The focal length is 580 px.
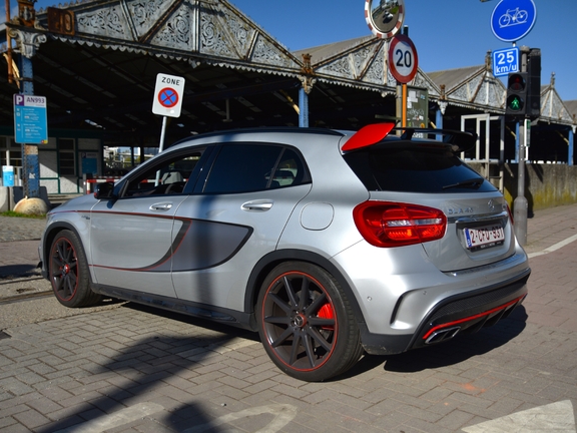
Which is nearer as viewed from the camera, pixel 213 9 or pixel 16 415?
pixel 16 415

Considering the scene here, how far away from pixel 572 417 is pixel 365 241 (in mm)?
1547

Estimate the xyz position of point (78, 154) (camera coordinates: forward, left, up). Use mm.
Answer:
(28500, 10238, 3006)

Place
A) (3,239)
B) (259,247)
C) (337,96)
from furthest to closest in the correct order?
1. (337,96)
2. (3,239)
3. (259,247)

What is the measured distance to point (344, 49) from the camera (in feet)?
65.9

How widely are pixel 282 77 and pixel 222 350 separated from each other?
647 inches

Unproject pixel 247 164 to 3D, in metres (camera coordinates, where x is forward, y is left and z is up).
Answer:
(4.46, 0.31, 0.39)

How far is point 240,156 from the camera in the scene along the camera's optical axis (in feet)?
14.9

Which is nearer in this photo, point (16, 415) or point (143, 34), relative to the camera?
point (16, 415)

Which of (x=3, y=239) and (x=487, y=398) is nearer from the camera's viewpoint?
(x=487, y=398)

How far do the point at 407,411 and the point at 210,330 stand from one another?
2210 millimetres

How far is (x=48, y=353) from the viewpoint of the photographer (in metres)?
4.45

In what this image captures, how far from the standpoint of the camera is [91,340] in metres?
4.81

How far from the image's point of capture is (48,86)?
79.5 feet

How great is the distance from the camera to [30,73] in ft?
45.9

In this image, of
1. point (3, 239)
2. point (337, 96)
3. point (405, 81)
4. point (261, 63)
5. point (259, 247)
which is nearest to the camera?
point (259, 247)

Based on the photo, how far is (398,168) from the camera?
154 inches

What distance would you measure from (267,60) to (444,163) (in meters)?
14.7

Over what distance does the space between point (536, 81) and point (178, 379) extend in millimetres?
8857

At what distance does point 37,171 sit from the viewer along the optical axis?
1458cm

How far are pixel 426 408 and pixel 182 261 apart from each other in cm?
211

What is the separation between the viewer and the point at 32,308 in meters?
5.89

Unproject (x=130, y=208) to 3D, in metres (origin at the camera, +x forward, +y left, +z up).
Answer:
(5.08, 1.37, 0.07)
